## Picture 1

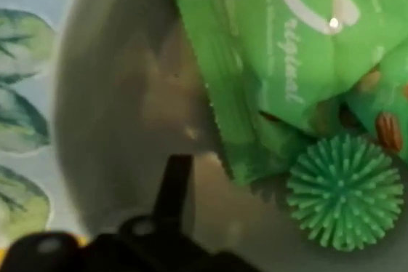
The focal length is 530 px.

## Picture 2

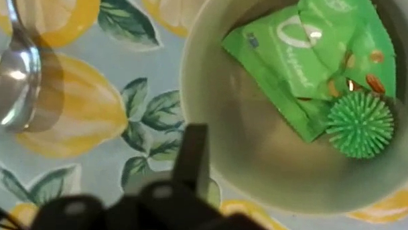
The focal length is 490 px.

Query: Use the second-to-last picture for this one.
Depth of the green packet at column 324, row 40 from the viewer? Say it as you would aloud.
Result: sixteen centimetres
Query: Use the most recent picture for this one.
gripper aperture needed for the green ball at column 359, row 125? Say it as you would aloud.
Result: four centimetres
